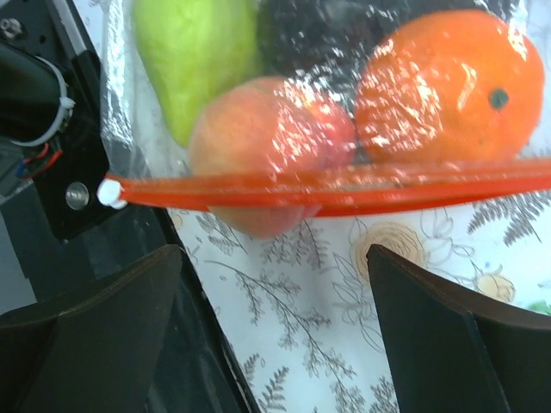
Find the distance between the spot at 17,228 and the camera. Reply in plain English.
About 10.4 in from the camera.
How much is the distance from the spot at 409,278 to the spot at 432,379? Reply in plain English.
Somewhere around 1.1 in.
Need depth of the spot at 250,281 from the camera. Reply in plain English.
8.4 in.
